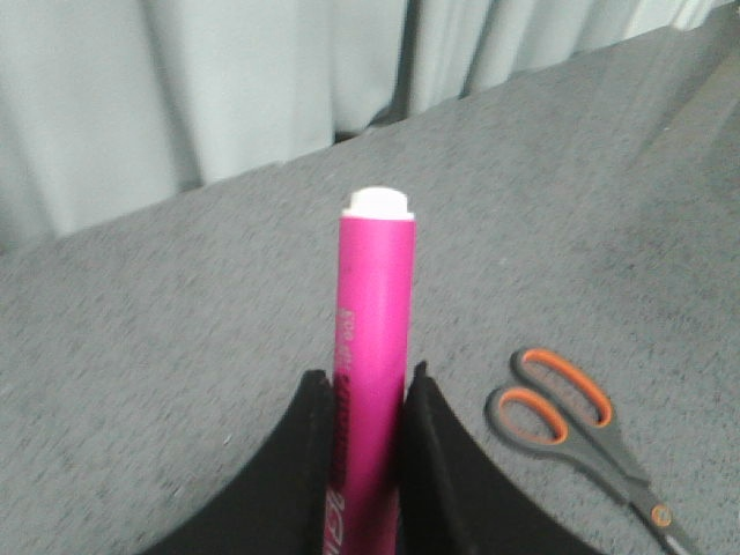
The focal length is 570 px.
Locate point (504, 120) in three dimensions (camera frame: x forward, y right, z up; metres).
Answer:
(0.614, 0.144, 0.144)

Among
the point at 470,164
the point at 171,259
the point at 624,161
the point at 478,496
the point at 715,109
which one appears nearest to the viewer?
the point at 478,496

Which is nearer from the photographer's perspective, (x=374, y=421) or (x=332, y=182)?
(x=374, y=421)

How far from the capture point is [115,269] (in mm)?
398

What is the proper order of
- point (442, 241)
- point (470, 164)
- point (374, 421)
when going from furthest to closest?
point (470, 164) → point (442, 241) → point (374, 421)

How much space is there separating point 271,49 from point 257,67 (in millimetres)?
17

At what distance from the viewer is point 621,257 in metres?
0.485

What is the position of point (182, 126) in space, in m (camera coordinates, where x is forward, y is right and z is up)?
(0.444, -0.146, 0.099)

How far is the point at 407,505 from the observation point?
98mm

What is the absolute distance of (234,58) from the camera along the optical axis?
410mm

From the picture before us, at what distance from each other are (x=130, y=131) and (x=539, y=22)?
0.494 metres

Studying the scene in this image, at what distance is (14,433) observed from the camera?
0.312 m

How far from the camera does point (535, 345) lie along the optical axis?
1.333ft

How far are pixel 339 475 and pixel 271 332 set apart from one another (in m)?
0.283

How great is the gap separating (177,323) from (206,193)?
0.131 m

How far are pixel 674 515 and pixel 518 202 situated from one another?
0.901 ft

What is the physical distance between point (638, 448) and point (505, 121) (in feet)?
1.196

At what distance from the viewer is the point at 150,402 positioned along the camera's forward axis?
0.335 meters

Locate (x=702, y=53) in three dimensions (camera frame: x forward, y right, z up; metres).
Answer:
(0.799, 0.461, 0.279)

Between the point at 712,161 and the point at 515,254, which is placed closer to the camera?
the point at 515,254

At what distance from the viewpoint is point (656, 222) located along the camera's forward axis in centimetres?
52.7

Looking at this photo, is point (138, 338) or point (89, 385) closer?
point (89, 385)

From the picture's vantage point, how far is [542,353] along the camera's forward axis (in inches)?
15.39
